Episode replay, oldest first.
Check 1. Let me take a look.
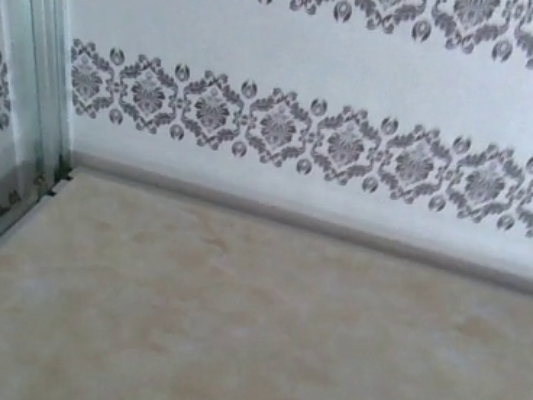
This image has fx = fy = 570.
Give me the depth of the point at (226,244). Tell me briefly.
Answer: It's about 473 mm away.
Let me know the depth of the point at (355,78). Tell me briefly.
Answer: The camera is 464 mm from the point at (355,78).
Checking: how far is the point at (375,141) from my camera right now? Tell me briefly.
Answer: I'd estimate 484 mm.
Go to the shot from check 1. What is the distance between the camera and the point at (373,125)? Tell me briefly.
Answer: The point at (373,125) sits about 478 mm away.
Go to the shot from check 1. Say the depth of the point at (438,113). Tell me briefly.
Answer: It's roughly 461 mm from the lens.
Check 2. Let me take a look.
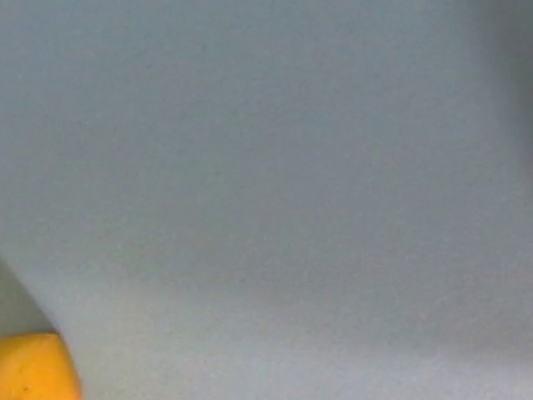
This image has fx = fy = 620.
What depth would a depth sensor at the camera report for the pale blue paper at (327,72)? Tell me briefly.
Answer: About 74 mm.
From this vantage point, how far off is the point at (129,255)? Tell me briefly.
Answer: I'd estimate 89 mm.
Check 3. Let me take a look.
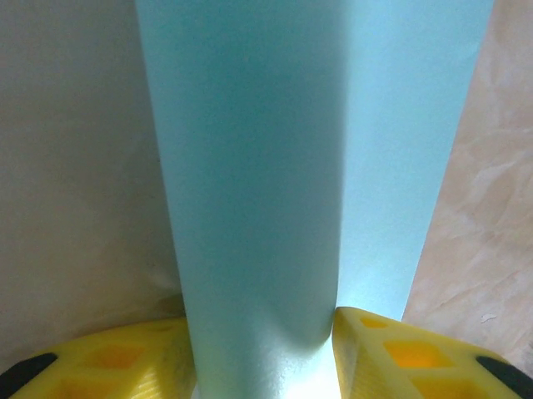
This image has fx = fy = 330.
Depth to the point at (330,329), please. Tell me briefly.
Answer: Somewhere near 89 mm.
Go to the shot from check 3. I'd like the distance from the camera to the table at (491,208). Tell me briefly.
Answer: It's 112 mm away.
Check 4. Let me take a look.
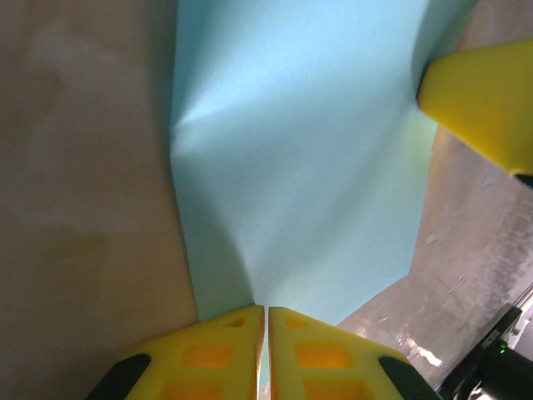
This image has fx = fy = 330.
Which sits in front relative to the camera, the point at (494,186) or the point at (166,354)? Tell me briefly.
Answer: I'd say the point at (166,354).
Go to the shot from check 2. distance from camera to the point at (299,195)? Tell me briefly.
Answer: That's 82 mm.
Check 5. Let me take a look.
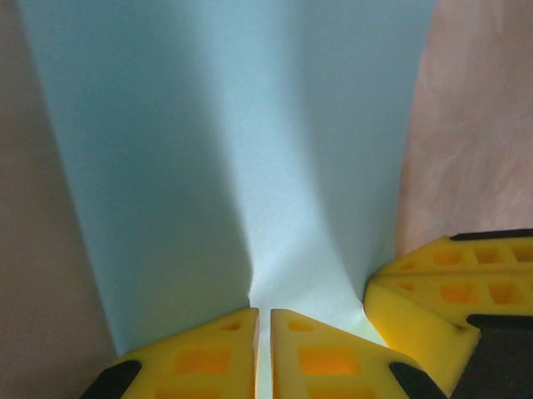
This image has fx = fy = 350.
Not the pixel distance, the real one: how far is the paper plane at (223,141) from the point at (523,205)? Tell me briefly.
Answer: About 226 mm apart.
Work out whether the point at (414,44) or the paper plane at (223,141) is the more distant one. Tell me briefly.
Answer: The point at (414,44) is further away.
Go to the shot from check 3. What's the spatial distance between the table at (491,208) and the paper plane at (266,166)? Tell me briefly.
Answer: About 94 mm apart.
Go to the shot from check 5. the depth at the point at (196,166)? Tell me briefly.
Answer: 71 mm from the camera.
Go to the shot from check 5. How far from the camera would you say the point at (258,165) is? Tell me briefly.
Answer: About 80 mm.
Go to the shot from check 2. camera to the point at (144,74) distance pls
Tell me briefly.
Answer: Depth: 77 mm.
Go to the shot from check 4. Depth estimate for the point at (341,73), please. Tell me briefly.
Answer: About 76 mm from the camera.
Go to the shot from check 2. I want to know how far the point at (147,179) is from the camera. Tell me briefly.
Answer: Close to 83 mm.
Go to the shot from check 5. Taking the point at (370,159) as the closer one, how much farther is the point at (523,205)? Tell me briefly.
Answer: About 114 mm further away.
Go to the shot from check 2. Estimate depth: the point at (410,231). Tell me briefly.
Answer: About 82 mm.
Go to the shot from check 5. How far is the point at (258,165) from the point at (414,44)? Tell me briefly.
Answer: Somewhere around 65 mm.
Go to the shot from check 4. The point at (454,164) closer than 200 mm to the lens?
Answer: Yes.
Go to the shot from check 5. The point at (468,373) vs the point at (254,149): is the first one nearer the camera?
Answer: No.
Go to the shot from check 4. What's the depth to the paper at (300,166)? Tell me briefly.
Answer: Looks like 80 mm.
